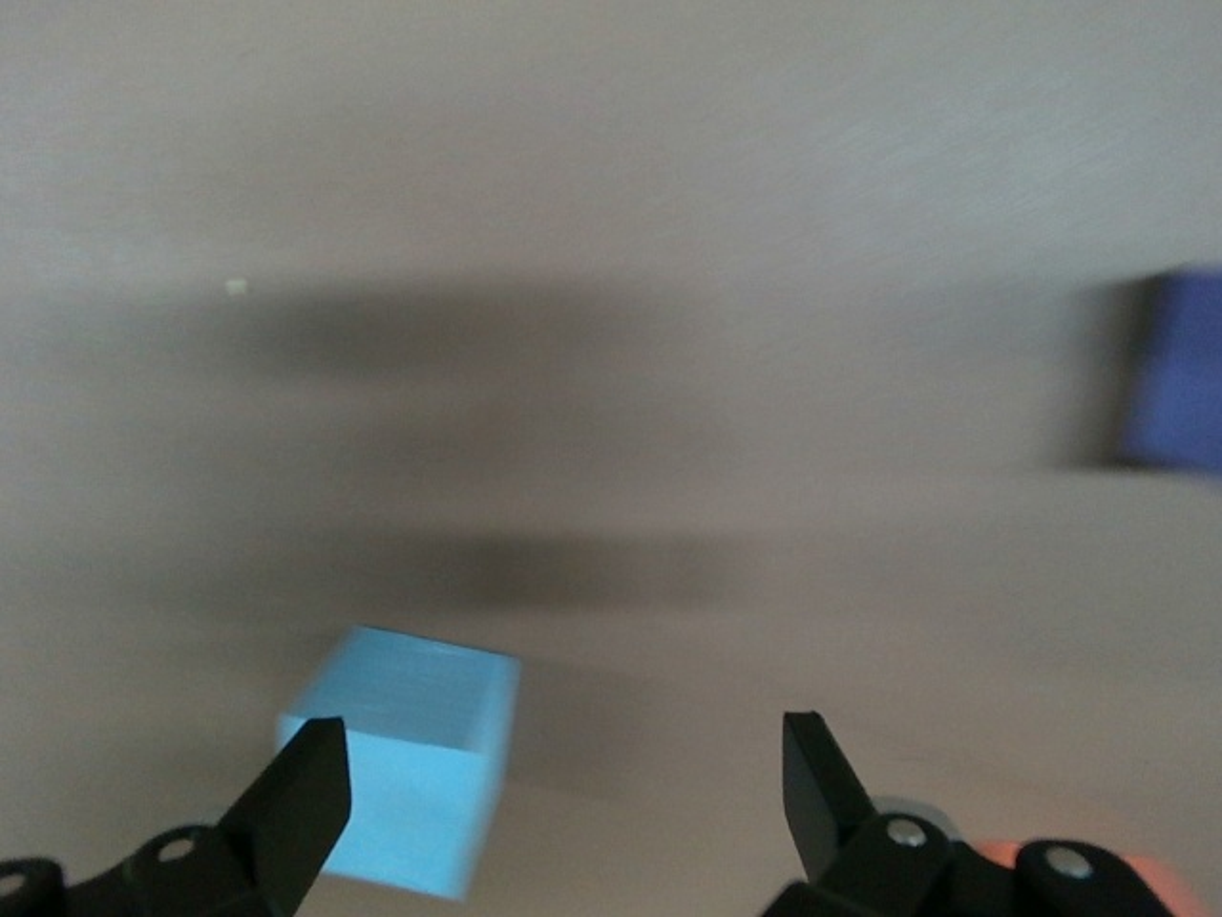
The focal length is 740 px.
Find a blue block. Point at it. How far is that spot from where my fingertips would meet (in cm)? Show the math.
Where the fingertips would meet: at (567, 730), depth ≈ 16.4 cm
Blue block: at (426, 705), depth ≈ 24.4 cm
Ahead = object depth - fingertip depth = 24.4 - 16.4 = 8.0 cm
Right of the fingertips ≈ -5.2 cm
Down from the fingertips ≈ 2.1 cm
Distance = sqrt(ahead^2 + right^2 + down^2) = sqrt(8.0^2 + (-5.2)^2 + 2.1^2) = 9.8 cm
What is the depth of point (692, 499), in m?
0.26
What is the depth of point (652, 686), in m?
0.29
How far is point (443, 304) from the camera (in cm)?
25.0
